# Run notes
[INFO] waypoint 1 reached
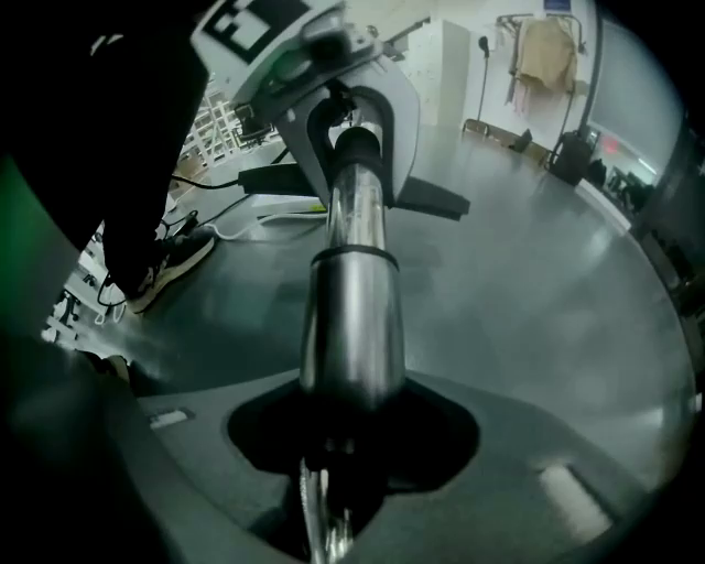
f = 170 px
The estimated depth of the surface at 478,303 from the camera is 20.5 cm.
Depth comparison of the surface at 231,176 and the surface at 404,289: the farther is the surface at 231,176.
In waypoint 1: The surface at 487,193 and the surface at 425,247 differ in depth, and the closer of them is the surface at 425,247.
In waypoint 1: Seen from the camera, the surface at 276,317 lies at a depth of 22.2 cm.
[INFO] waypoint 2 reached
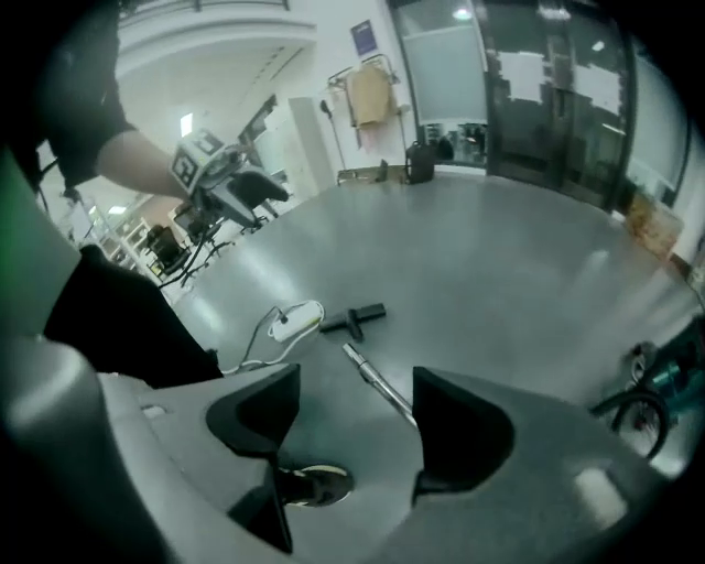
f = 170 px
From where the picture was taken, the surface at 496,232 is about 79.9 cm away.
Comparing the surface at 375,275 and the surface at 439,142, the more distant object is the surface at 439,142.
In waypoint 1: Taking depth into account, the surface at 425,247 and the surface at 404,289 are 9.6 cm apart.
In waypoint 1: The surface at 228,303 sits 24.2 cm from the camera.
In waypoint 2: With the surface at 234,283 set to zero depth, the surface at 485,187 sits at 18.9 cm.
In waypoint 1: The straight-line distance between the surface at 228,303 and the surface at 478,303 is 39.2 cm.
